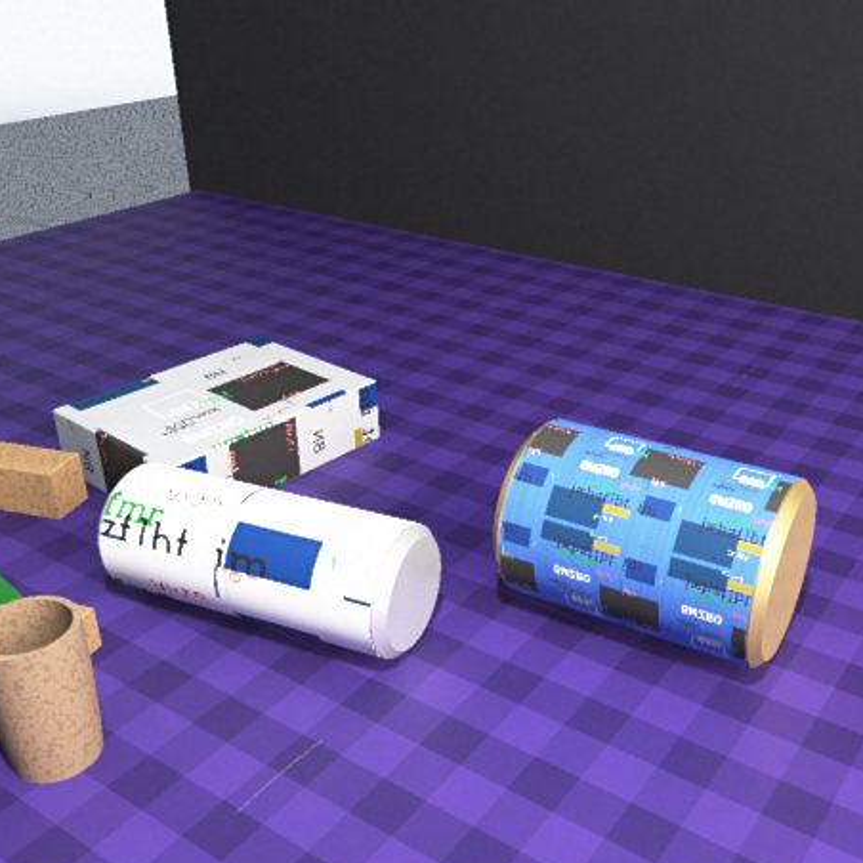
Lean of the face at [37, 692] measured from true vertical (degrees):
1
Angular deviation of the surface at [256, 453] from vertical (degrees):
0
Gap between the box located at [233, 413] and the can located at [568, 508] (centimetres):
14.1
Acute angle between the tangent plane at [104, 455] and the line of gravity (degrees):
0
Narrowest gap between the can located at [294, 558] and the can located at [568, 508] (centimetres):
2.2
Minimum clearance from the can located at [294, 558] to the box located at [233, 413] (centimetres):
1.1
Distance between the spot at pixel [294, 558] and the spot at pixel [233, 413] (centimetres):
15.6
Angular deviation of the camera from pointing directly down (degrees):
64
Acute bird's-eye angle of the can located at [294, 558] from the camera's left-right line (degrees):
26
